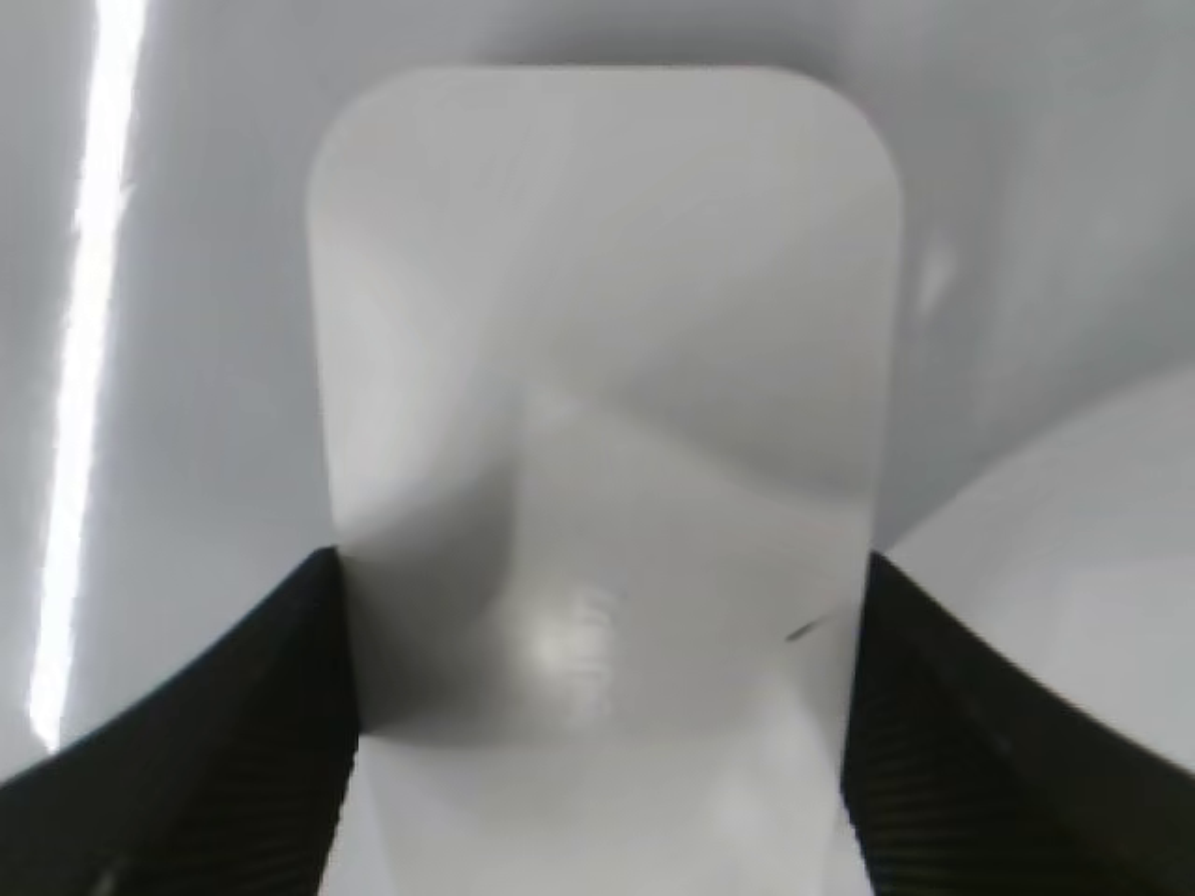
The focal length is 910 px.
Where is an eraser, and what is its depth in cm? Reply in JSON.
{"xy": [600, 409], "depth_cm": 9.9}
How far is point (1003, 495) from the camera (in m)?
0.13
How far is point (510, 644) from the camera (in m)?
0.11
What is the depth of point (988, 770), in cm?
7.2
